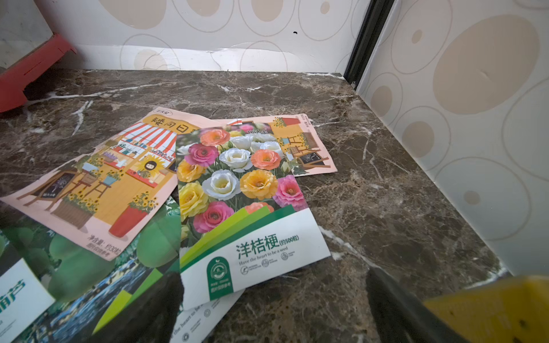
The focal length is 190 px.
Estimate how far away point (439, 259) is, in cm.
17.8
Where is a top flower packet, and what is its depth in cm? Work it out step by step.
Location: (233, 168)
Opposite edges: (178, 192), (285, 157)
Size in the image = sqrt((285 - 178)**2 + (192 - 157)**2) = 113 px
Actual size ~ 11.9 cm
Depth = focal length * actual size / size in the image = 190 * 11.9 / 113 = 20.0 cm
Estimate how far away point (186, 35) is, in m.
0.362
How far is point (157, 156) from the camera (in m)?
0.211
